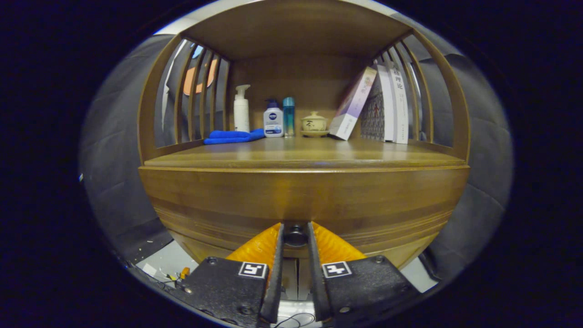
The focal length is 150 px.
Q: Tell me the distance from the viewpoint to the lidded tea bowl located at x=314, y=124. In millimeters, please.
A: 383 mm
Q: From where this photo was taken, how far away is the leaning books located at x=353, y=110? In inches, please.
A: 11 in
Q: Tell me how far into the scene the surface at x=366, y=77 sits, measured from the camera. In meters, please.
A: 0.26 m
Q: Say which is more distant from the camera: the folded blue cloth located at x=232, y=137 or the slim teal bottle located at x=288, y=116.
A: the slim teal bottle
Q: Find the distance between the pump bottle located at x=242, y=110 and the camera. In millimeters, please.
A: 377 mm
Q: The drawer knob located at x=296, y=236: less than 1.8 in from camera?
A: no
